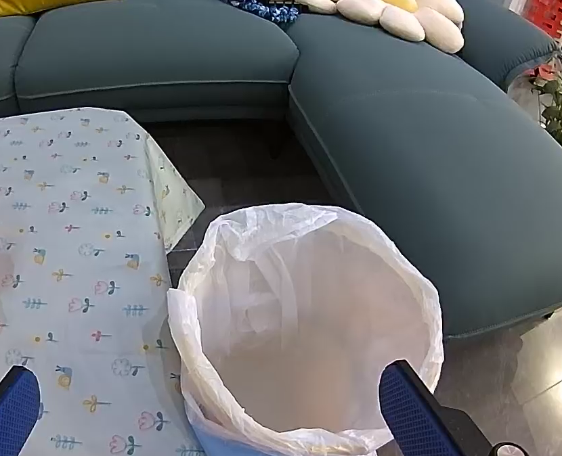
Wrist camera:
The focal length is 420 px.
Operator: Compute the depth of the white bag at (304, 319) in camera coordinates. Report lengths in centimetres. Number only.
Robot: 52.9
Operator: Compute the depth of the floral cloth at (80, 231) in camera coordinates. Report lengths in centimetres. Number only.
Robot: 40.3
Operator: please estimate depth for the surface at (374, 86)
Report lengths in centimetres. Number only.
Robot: 88.7
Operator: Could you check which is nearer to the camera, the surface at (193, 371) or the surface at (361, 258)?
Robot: surface at (193, 371)
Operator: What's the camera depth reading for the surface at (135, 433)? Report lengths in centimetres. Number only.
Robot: 27.8
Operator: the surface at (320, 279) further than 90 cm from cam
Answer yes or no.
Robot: no
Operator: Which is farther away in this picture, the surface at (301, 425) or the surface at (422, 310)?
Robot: surface at (301, 425)
